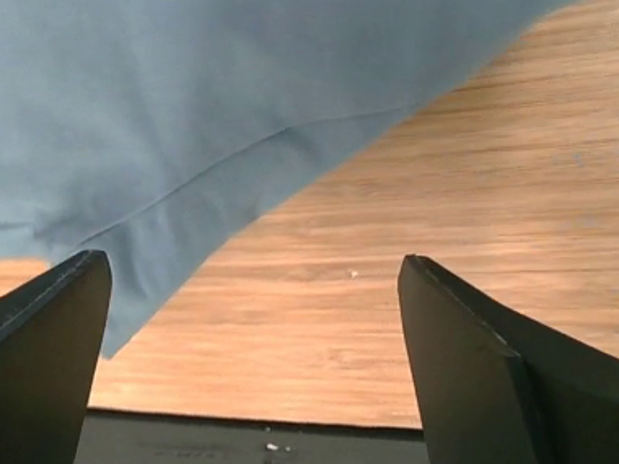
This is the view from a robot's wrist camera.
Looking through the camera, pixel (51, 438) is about 11.3 centimeters away.
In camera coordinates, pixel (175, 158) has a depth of 19.6 centimeters.
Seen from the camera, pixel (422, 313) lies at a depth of 13.6 centimeters.
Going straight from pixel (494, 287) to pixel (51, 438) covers 12.8 centimeters.
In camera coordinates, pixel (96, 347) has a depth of 14.2 centimeters.
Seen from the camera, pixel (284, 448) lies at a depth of 24.3 centimeters.
